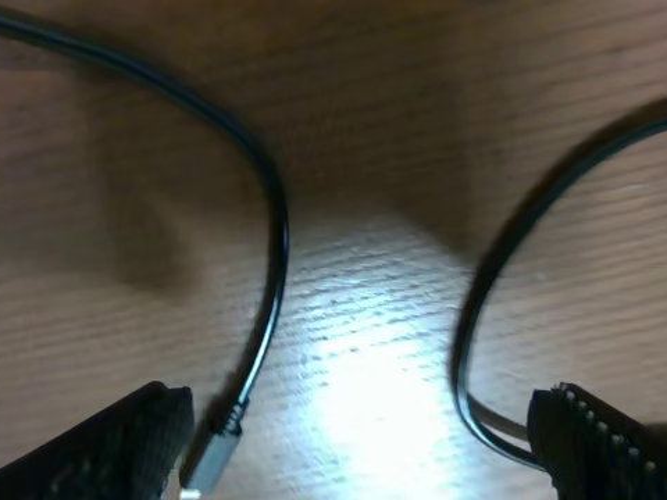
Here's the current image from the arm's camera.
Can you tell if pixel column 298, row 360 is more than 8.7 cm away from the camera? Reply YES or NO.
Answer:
YES
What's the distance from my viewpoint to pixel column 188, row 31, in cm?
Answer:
Close to 10.3 cm.
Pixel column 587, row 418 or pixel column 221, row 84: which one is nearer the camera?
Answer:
Pixel column 587, row 418 is in front.
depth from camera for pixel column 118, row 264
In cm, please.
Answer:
Roughly 11.8 cm.
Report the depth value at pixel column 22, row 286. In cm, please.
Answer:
That's 11.9 cm.
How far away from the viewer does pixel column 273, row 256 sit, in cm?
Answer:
11.9 cm, roughly.
